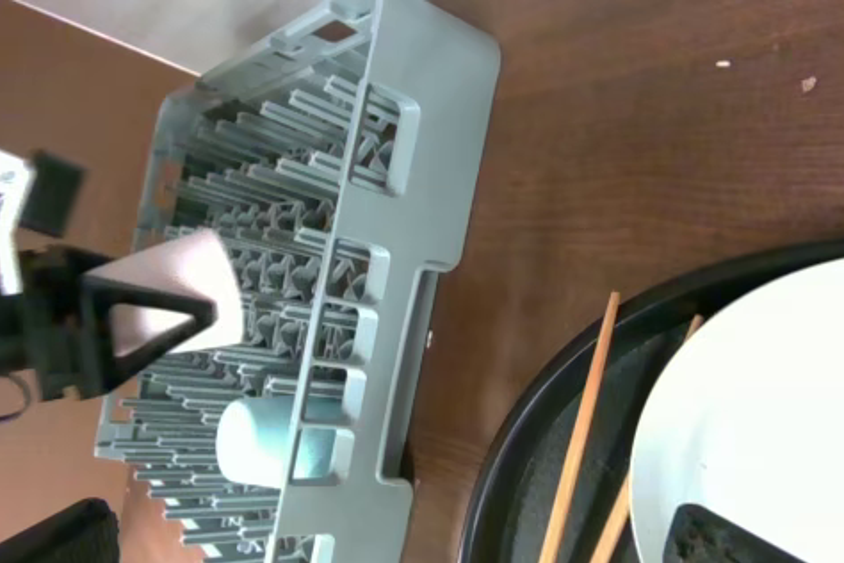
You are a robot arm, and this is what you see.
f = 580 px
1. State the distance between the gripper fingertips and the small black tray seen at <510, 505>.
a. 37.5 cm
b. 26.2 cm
b. 26.2 cm
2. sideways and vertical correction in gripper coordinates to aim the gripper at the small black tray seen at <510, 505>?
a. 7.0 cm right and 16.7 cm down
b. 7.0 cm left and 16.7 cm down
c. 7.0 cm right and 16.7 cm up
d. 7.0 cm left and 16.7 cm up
a. 7.0 cm right and 16.7 cm down
